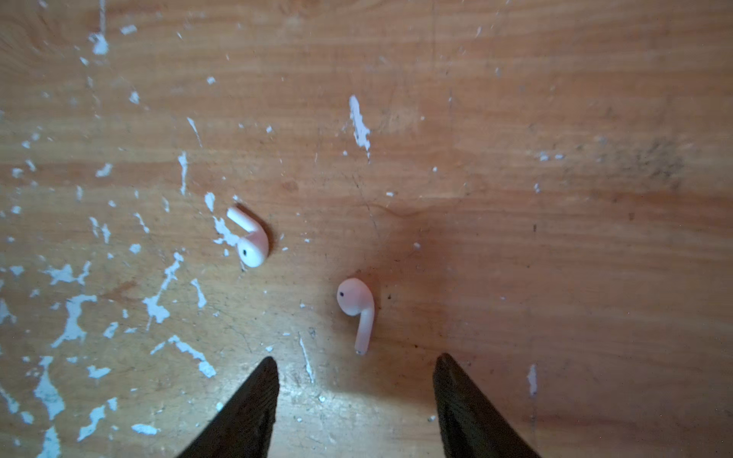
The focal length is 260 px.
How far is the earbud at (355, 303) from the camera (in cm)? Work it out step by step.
Real size ≈ 2.8 cm
Edges: (347, 279), (369, 338)
Apparent size = √((369 - 347)² + (338 - 279)²) = 63 px
Distance from the camera = focal length × real size / apparent size = 260 × 2.8 / 63 = 11.6 cm
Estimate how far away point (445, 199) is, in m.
0.13
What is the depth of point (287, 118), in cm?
14.2
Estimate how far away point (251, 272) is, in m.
0.14
